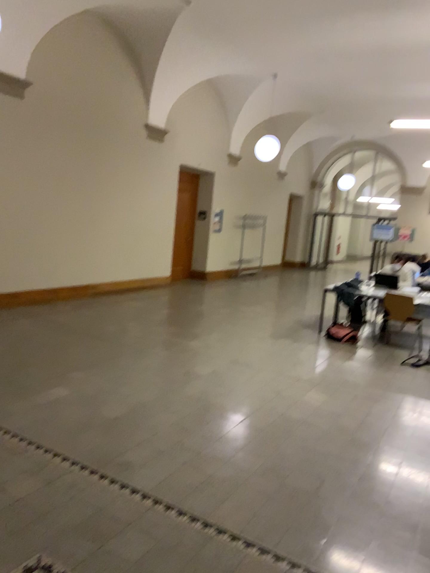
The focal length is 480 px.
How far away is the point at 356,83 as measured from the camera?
4.30 m

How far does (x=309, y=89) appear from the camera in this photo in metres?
4.93

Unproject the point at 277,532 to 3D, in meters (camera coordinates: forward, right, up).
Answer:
(2.45, 0.33, -1.30)

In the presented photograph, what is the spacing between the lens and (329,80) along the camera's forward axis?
4.45 meters

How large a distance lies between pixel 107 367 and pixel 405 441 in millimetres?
2681

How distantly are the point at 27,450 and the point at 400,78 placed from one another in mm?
3921

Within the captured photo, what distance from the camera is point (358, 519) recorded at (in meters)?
2.62

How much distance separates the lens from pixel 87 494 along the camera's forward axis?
2.60 m

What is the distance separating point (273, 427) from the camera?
12.0 feet

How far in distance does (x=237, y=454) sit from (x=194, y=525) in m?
0.80

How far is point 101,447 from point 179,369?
163cm

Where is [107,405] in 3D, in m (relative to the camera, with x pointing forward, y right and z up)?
(3.74, -0.84, -0.98)

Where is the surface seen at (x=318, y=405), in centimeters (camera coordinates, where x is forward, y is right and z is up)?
(417, 91, -110)

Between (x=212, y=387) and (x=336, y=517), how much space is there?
1.86 m

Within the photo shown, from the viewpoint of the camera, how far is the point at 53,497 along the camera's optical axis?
255 cm

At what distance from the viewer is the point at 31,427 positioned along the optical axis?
3.29m

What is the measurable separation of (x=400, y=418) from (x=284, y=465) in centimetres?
147

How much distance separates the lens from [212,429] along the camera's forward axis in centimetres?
352
